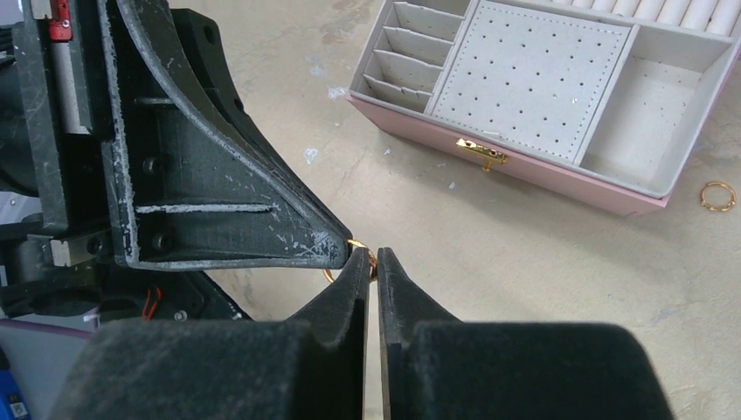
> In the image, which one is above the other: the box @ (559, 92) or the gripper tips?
The box @ (559, 92)
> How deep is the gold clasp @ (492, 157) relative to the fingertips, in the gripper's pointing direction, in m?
0.115 metres
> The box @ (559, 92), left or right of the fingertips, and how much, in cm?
Right by 12.2 centimetres
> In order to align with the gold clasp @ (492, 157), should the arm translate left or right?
Right
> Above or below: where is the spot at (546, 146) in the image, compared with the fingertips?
Above
